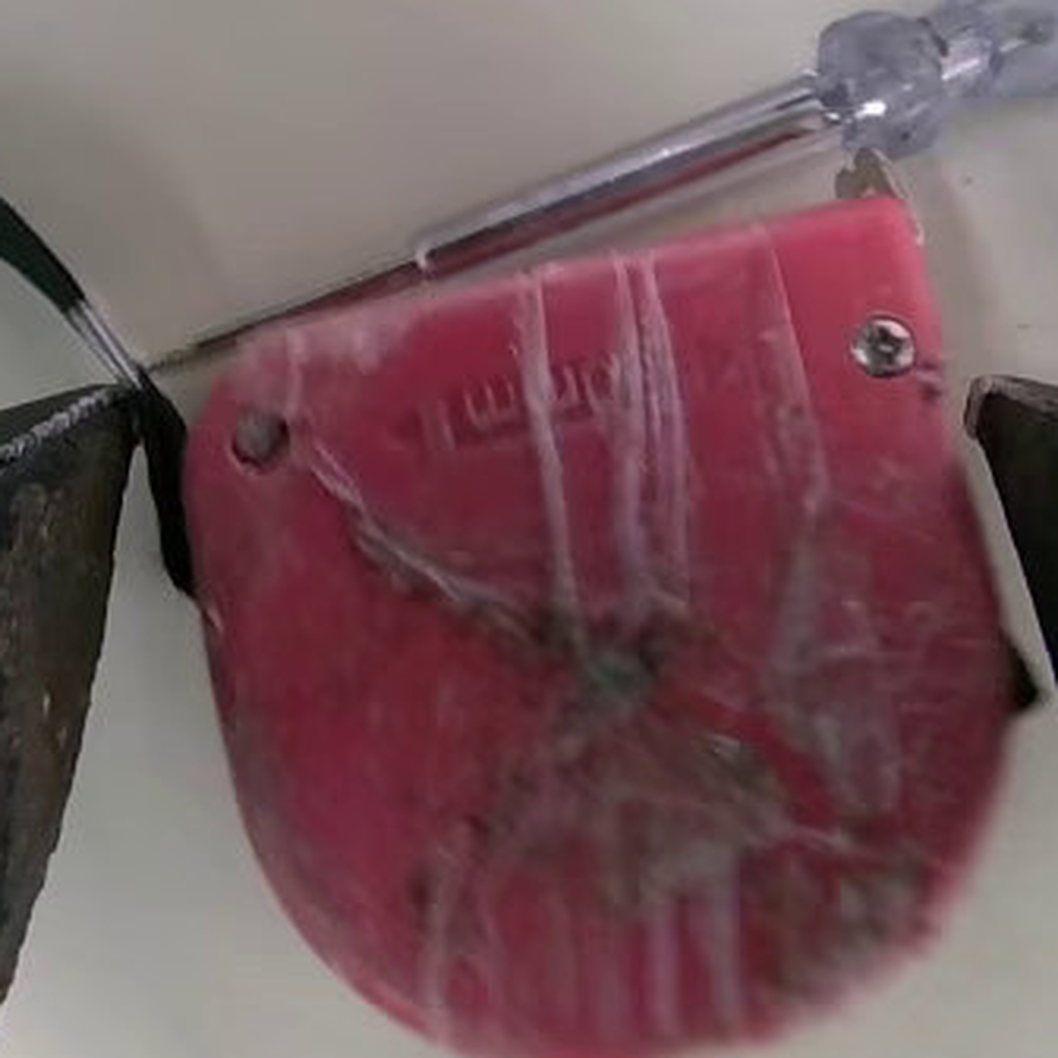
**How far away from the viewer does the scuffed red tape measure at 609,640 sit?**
83 millimetres

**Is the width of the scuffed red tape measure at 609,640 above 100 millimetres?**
no

